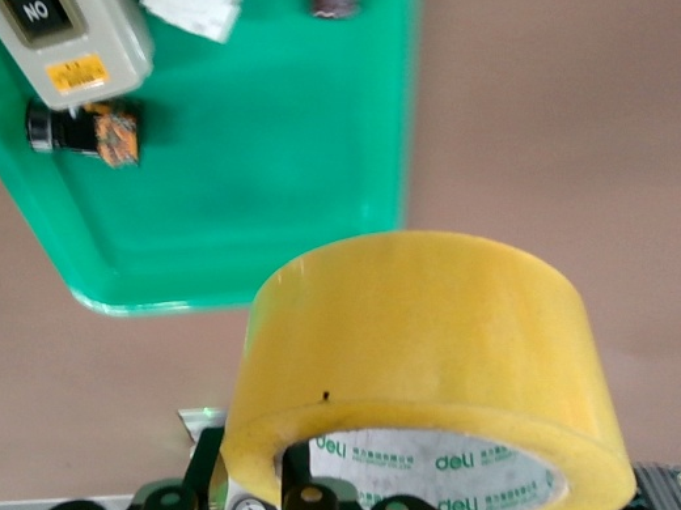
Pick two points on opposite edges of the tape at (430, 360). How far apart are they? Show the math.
Physical size ≈ 9.3 cm
Edge pixels: (244, 349), (611, 407)
Size in pixels = √((611 − 244)² + (407 − 349)²) = 372 px
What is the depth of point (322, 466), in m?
0.185
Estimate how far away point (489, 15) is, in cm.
28.7
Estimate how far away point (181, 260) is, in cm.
42.6
